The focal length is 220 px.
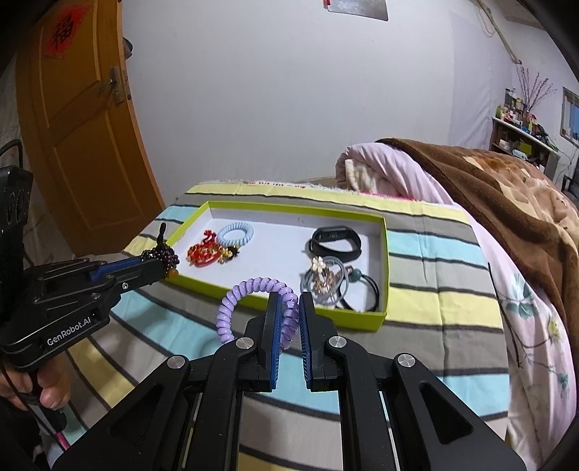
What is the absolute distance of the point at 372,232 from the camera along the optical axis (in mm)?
289

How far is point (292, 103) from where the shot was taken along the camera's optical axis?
1054 mm

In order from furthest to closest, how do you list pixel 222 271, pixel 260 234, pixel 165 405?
pixel 260 234 > pixel 222 271 > pixel 165 405

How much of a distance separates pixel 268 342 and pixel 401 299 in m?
0.19

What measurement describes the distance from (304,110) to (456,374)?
4.232ft

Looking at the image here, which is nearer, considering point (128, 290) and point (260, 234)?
point (128, 290)

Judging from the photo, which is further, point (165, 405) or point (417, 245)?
point (417, 245)

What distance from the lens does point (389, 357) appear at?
0.558ft

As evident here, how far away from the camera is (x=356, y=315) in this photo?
18.0 centimetres

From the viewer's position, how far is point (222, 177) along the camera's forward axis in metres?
1.28

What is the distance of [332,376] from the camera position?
2.52 inches

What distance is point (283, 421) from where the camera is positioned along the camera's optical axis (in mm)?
139

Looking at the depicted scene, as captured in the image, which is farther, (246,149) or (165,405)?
(246,149)

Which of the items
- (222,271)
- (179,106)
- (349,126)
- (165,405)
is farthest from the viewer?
(349,126)

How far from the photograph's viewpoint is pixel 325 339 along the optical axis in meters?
0.08

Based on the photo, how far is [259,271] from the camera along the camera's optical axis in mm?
266

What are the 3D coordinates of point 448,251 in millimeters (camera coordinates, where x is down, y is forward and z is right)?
(12, 253, 224)

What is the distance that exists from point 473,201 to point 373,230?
37.3 cm

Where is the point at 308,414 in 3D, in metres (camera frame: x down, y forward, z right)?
(0.139, 0.142, 0.017)

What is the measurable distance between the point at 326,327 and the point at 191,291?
0.21 meters

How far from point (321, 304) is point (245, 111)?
116.9 centimetres

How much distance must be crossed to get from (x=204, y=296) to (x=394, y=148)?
0.63 m

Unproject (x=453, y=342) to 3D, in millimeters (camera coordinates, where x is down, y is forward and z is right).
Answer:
(99, 161, 167)
